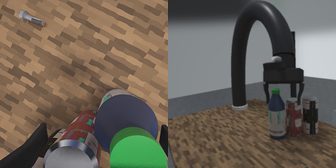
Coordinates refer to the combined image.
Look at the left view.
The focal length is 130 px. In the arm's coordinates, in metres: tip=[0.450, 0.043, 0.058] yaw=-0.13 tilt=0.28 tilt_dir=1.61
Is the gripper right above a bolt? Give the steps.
Bolt: at (27, 17)
Going straight down, the gripper lands at: (103, 127)
Gap right in the image ≈ -0.145 m
Gap up in the image ≈ 0.165 m
Image right, in the arm's axes = (cos(yaw), sin(yaw)) = (cos(-0.13), sin(-0.13)) = (0.992, -0.130)
Image up, in the arm's axes = (-sin(yaw), cos(yaw)) = (0.130, 0.992)
Move = gap right × image right + gap up × image up = -0.145 × (0.992, -0.130) + 0.165 × (0.130, 0.992) = (-0.122, 0.183) m
Goal = tip + move = (0.450, 0.043) + (-0.122, 0.183) = (0.328, 0.226) m
Length of the move = √((-0.122)² + 0.183²) = 0.220 m
Lined up (within 0.02 m)? 0.220 ≥ 0.02, so no
